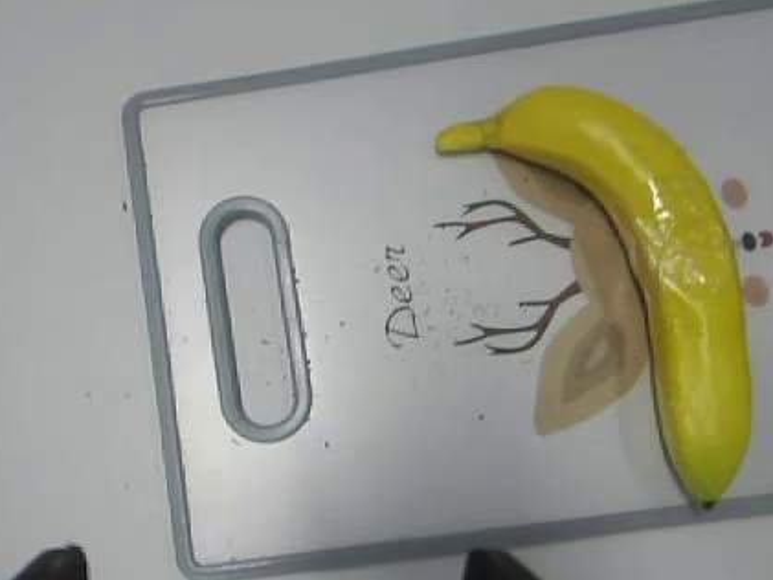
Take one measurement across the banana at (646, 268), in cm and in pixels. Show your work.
Actual size ~ 15.2 cm
Edges: (522, 98), (750, 410)
Apparent size = sqrt((750 - 522)**2 + (410 - 98)**2) = 386 px
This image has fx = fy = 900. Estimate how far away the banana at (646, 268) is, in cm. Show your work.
Distance = focal length * actual size / apparent size = 900 * 15.2 / 386 = 35.4 cm
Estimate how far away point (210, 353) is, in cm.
39.7
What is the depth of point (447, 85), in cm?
39.8
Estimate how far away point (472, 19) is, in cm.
40.3
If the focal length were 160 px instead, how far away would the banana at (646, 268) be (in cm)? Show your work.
Distance = focal length * actual size / apparent size = 160 * 15.2 / 386 = 6.3 cm
